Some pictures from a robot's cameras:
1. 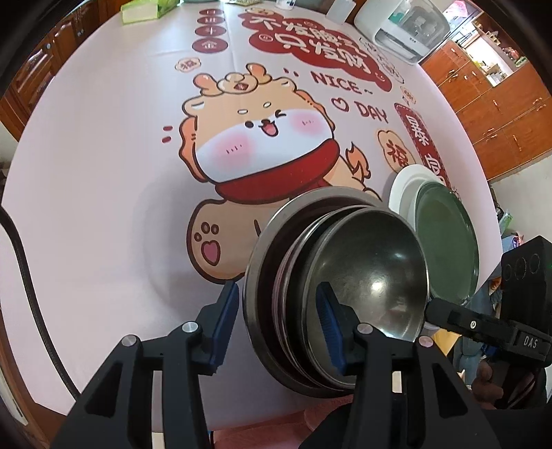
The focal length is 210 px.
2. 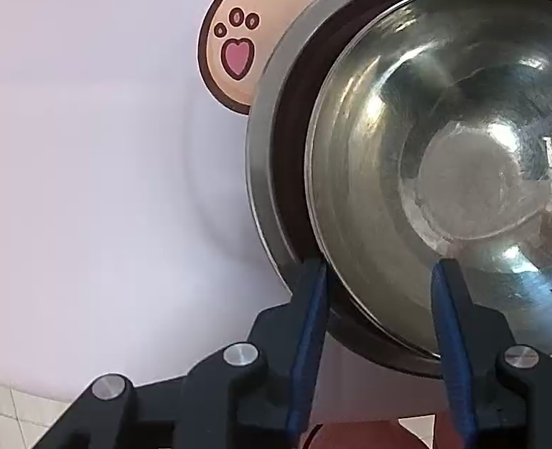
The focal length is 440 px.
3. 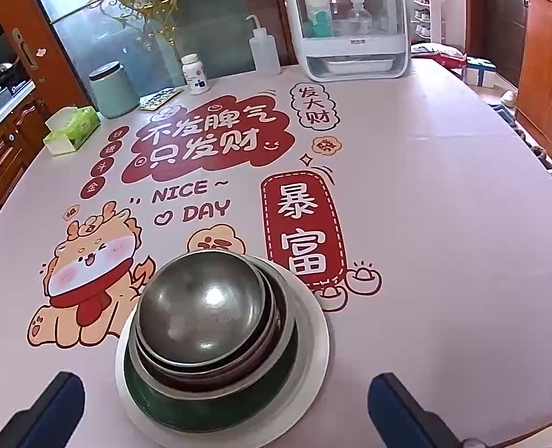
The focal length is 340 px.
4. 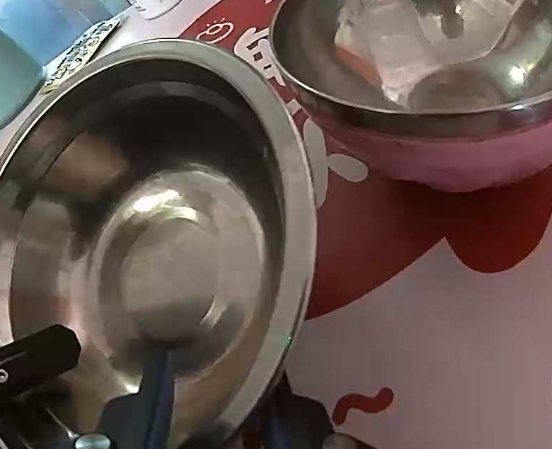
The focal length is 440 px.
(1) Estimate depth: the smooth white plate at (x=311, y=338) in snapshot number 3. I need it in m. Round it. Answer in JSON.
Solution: {"value_m": 0.32}
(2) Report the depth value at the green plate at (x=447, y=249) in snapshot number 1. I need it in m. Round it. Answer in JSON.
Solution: {"value_m": 0.21}
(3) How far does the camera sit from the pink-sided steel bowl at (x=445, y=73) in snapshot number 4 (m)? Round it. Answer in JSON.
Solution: {"value_m": 0.15}
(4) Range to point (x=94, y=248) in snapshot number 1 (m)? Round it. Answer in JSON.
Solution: {"value_m": 0.13}
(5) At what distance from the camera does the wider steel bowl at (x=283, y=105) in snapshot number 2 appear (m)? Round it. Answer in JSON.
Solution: {"value_m": 0.13}
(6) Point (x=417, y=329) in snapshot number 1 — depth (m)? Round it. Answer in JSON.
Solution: {"value_m": 0.12}
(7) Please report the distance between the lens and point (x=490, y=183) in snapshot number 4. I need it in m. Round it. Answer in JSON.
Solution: {"value_m": 0.12}
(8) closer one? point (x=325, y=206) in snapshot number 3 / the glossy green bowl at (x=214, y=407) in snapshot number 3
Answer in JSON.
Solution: {"value": "glossy green bowl at (x=214, y=407) in snapshot number 3"}
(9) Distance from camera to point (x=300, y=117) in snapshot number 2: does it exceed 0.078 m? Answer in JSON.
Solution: {"value": true}
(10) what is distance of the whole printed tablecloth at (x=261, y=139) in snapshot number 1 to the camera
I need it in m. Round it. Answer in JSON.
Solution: {"value_m": 0.20}
